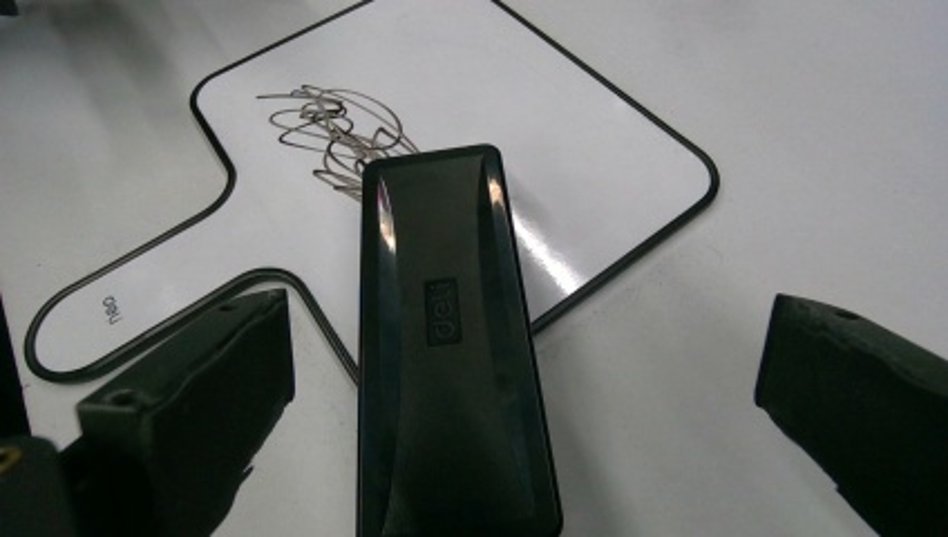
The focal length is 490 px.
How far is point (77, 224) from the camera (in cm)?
21.0
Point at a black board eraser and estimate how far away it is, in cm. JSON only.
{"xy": [454, 455], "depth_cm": 12.1}
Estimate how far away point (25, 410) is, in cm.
17.0
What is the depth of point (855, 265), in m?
0.172
